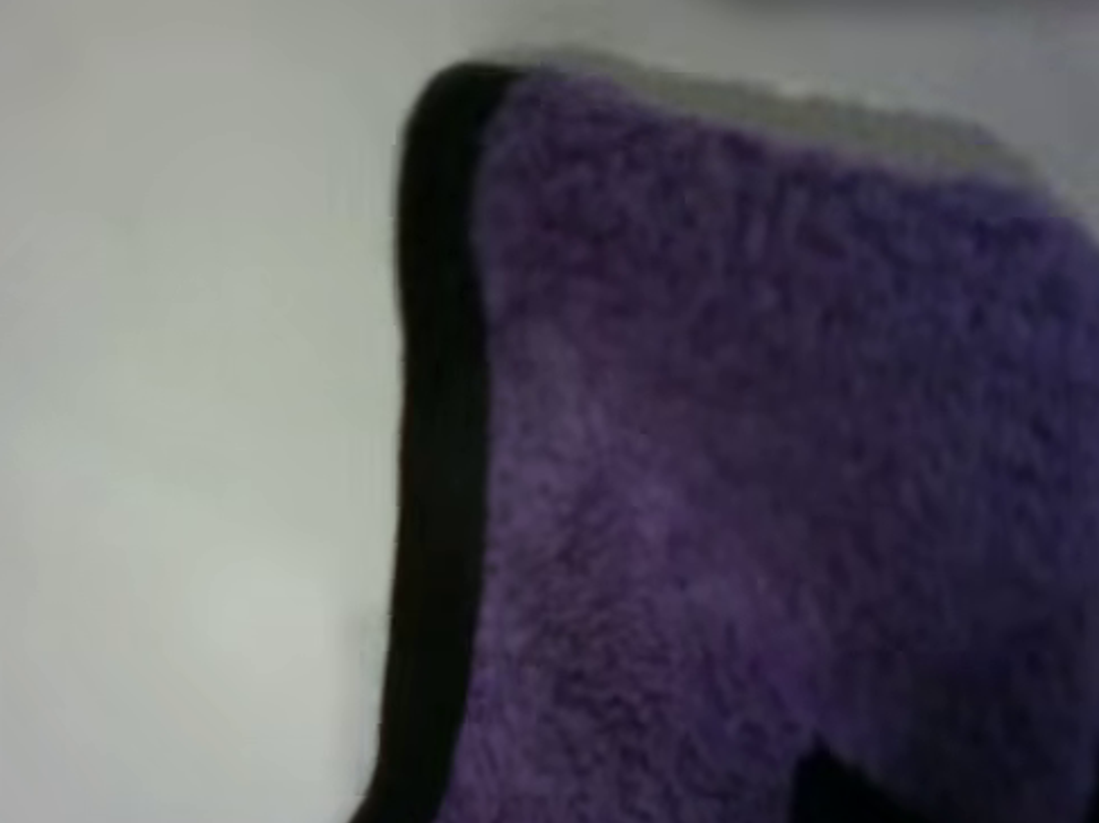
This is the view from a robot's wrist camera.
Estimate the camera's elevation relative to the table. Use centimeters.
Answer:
12.7 centimetres.
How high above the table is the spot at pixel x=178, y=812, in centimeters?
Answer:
0.0 centimetres.
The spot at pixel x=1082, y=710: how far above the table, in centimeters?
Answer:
1.5 centimetres.
